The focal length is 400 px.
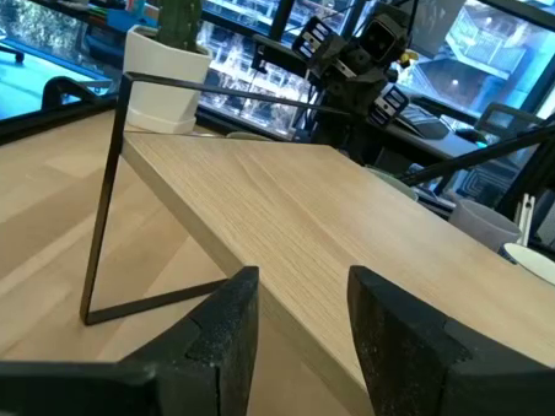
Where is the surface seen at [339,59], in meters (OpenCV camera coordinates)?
(0.086, -0.208, 0.560)

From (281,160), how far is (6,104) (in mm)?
2977

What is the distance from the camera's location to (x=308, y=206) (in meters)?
0.24

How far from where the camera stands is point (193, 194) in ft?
0.64

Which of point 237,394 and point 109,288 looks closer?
point 237,394

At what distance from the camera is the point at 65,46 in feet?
9.26

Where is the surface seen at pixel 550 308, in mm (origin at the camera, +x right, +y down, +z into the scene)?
(178, 66, 263)

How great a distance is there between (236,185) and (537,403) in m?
0.19

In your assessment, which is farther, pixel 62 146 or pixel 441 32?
pixel 441 32

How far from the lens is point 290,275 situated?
170mm

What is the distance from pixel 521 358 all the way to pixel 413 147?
114.6cm

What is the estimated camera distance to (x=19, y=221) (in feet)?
1.15

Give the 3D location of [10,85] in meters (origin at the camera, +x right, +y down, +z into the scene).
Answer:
(-1.976, -0.908, 2.857)

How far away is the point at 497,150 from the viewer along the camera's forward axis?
70.7 centimetres

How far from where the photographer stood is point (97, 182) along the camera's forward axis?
0.46 metres

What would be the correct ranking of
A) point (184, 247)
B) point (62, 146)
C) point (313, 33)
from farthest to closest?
point (313, 33), point (62, 146), point (184, 247)

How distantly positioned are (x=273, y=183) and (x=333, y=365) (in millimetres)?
135

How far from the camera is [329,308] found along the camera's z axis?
0.525 ft

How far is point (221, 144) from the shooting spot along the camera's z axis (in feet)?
0.88

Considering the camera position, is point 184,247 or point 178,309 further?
point 184,247

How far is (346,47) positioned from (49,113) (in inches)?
16.68

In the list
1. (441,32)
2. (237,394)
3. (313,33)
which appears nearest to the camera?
(237,394)

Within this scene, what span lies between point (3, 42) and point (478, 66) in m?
3.28
